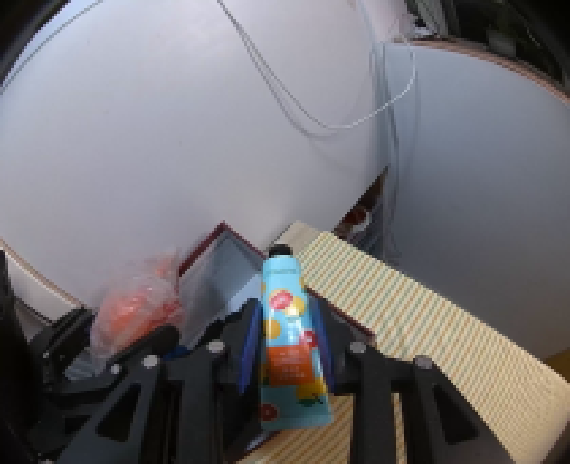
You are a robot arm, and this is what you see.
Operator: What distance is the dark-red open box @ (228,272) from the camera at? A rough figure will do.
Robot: About 26 centimeters
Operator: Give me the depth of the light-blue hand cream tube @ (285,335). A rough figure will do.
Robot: About 10 centimeters
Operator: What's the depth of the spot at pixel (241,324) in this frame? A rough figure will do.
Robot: About 9 centimeters
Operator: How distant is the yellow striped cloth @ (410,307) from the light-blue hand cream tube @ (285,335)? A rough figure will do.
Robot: About 17 centimeters
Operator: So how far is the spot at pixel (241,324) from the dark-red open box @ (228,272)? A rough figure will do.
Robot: About 17 centimeters
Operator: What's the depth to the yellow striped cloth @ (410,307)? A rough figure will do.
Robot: About 20 centimeters
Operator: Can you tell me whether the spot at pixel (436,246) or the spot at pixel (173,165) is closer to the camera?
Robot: The spot at pixel (173,165)
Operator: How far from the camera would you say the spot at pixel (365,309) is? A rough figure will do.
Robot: About 22 centimeters
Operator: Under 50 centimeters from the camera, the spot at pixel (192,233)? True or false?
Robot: True
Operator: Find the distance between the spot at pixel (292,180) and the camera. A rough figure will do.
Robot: About 30 centimeters
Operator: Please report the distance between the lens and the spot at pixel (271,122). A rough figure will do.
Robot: About 23 centimeters
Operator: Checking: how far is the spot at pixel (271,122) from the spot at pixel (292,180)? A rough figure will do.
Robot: About 9 centimeters
